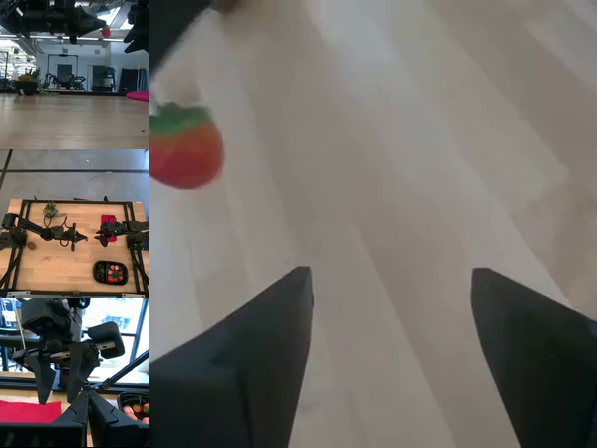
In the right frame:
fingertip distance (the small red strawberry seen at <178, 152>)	7.7 centimetres
